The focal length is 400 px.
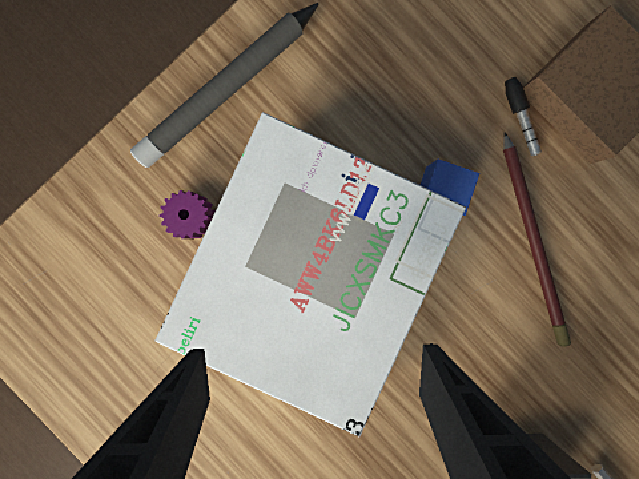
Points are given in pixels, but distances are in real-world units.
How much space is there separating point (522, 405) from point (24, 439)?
4.133ft

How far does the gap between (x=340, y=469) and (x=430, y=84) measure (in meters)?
0.26

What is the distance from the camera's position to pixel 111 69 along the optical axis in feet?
3.45

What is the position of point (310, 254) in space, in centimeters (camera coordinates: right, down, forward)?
(-0.4, 0.7, 19.1)

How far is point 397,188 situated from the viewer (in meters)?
0.19

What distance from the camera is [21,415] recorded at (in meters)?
1.04

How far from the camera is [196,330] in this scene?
0.19 metres

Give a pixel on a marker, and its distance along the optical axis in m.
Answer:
(221, 87), 0.245 m

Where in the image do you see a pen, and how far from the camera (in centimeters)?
[535,242], 25.3 centimeters

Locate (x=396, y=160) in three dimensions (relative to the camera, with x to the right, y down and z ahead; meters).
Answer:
(0.050, -0.051, 0.260)

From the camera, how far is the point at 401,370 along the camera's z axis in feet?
0.85

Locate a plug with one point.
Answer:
[522,113]

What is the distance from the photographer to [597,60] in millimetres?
240

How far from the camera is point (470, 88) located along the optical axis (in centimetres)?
26.1

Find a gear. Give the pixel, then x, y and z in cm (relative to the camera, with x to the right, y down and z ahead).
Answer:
(179,214), at (-8.4, -1.5, 23.9)

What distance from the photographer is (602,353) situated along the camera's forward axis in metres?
0.26

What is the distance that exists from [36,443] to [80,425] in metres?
1.06

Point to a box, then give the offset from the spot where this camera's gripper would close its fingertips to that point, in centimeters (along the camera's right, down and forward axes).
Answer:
(310, 274), offset (-0.3, -2.1, 7.7)

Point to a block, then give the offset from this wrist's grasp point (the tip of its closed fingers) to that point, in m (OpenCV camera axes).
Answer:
(450, 181), offset (0.078, -0.072, 0.121)

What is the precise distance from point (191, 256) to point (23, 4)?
123.0 cm
